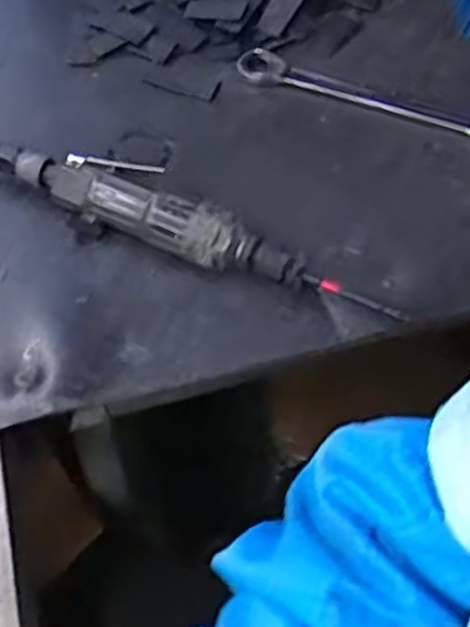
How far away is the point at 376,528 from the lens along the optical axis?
35.3cm

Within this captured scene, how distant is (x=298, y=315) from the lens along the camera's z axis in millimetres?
569

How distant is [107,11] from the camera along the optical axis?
73.0 centimetres

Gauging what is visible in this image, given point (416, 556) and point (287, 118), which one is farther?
point (287, 118)

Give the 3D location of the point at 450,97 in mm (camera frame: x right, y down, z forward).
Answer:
(182, -183, 692)

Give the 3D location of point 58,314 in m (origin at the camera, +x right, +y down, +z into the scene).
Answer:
(-0.123, 0.000, 0.566)

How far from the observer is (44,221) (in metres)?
0.60

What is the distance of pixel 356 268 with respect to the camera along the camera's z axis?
59.4 cm

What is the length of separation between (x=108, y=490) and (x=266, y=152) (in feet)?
0.98

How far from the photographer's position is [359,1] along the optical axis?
73.6 centimetres

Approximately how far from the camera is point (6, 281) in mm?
583

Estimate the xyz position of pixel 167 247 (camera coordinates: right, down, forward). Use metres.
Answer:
(-0.048, -0.047, 0.574)

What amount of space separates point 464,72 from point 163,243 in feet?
1.06

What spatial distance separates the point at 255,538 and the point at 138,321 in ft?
0.77

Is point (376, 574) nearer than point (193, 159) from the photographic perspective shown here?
Yes

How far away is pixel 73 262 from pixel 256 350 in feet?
0.48

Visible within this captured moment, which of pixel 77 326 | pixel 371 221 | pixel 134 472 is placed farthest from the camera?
pixel 134 472

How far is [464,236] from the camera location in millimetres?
624

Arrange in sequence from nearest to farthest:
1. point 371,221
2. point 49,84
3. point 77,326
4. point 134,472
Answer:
point 77,326 → point 371,221 → point 49,84 → point 134,472

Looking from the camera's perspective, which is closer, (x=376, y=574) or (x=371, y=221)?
(x=376, y=574)

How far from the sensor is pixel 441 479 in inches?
13.35

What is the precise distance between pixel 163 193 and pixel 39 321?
0.409ft

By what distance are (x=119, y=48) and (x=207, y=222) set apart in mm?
240
